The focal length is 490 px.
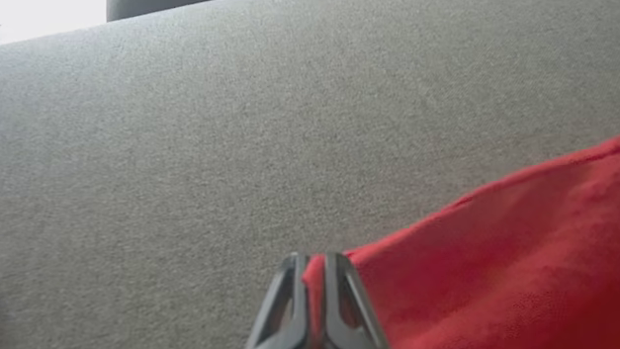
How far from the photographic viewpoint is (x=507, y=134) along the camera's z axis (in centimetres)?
16.3

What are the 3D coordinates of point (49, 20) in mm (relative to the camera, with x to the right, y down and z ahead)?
(-597, -354, 1108)

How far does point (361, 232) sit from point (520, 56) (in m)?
0.111

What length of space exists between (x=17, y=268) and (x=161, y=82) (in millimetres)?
99

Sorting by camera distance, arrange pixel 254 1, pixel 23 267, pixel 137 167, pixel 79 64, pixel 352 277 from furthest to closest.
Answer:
1. pixel 254 1
2. pixel 79 64
3. pixel 137 167
4. pixel 23 267
5. pixel 352 277

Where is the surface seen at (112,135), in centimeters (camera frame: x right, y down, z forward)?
(-7.6, -1.5, 18.6)

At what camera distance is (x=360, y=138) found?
0.555ft

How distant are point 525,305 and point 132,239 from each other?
0.111m

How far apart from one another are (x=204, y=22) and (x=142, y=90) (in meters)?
0.062

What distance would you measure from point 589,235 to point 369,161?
0.069 metres

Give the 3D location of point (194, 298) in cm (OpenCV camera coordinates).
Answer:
(-3.2, 3.4, 13.1)

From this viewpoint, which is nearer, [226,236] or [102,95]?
[226,236]

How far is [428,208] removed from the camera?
144mm

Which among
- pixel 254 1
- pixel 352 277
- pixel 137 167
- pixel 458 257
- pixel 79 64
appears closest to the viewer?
pixel 352 277

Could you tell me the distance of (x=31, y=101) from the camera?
0.213m

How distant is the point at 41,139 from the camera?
18.9 cm

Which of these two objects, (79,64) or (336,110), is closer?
(336,110)

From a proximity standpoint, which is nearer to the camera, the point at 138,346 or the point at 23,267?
the point at 138,346

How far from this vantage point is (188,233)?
0.481 feet

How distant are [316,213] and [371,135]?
0.128 ft

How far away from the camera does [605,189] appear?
0.405 feet

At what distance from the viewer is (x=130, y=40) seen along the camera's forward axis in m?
0.246

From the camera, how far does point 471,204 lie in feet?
0.407
